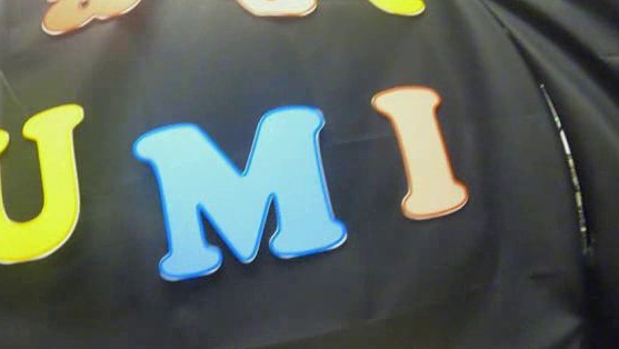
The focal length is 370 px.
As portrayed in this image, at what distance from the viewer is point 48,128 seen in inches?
21.24

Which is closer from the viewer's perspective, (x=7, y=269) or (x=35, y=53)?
(x=7, y=269)

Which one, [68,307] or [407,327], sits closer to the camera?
[68,307]

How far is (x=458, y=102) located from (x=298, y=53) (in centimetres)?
36.6

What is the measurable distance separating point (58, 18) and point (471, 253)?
1057mm

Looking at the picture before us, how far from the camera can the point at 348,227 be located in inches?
25.34

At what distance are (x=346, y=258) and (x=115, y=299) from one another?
429 millimetres

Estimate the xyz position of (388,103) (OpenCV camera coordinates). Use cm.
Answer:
(16.7, -16.4, 70.6)

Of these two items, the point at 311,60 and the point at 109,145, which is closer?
the point at 109,145

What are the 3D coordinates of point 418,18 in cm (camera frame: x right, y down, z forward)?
(30.6, -44.3, 78.5)

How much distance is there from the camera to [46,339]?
0.461m

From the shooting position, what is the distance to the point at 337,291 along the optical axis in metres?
0.618

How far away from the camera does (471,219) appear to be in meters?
0.705

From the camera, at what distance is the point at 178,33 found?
644 millimetres

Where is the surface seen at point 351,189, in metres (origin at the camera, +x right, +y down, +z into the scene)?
(0.079, 0.029, 0.659)

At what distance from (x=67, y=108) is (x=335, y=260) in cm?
59.9

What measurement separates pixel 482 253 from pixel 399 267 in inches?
8.55

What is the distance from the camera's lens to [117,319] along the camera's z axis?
0.511 m

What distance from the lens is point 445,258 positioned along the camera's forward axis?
26.65 inches

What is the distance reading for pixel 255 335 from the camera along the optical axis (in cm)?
56.7

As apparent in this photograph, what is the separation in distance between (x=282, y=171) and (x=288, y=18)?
15.13 inches
